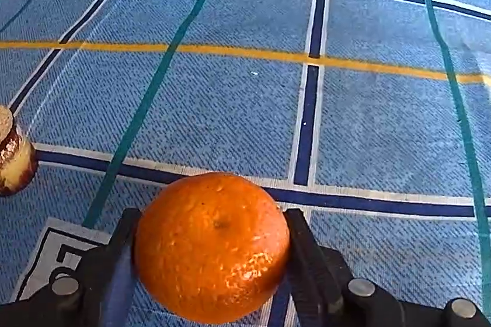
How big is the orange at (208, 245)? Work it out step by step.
True size ≈ 4.3 cm
Endpoints: (140, 216), (281, 276)
Size in pixels = √((281 - 140)² + (276 - 216)²) = 153 px
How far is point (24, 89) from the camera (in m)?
0.192
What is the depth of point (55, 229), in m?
0.132
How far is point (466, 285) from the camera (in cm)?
9.5
